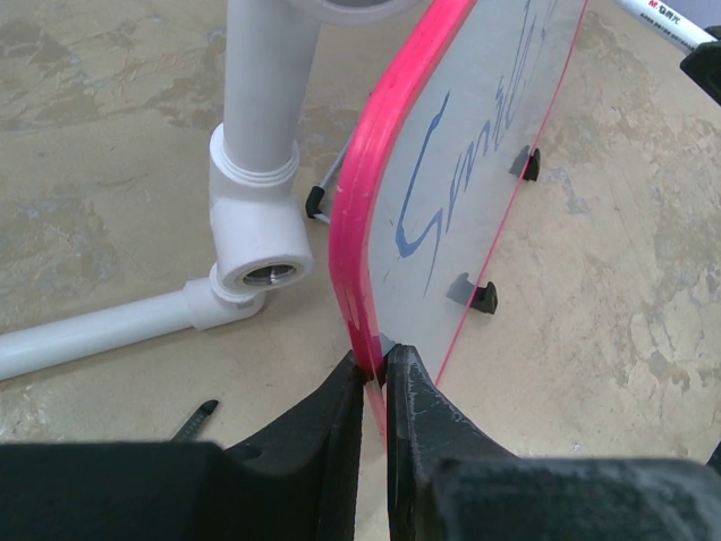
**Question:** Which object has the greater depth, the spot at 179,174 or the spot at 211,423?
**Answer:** spot at 179,174

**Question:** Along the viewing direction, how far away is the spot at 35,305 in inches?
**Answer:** 12.9

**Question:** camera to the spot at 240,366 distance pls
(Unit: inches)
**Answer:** 13.4

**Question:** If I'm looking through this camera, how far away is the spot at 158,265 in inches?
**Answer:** 13.9

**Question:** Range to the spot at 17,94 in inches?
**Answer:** 14.9

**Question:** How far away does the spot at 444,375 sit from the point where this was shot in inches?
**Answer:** 14.6

